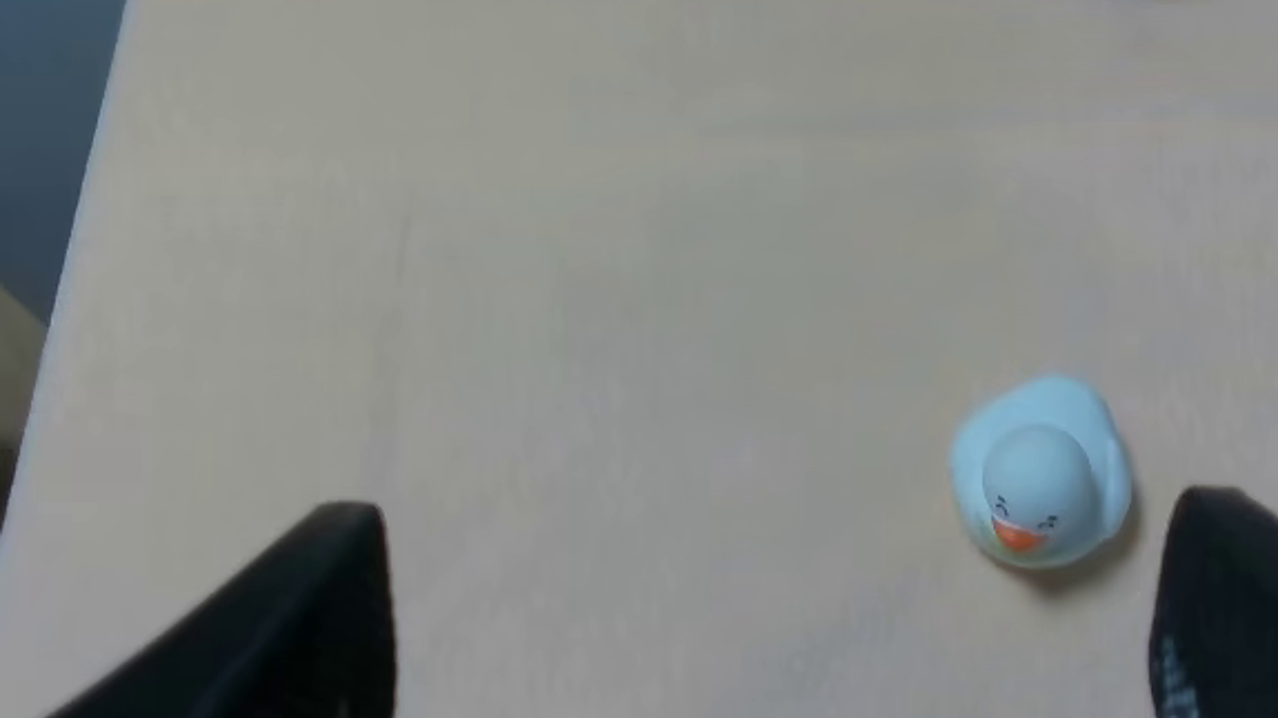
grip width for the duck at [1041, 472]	47 millimetres
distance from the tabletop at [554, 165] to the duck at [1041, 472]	185 millimetres
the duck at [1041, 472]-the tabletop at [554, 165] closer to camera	The duck
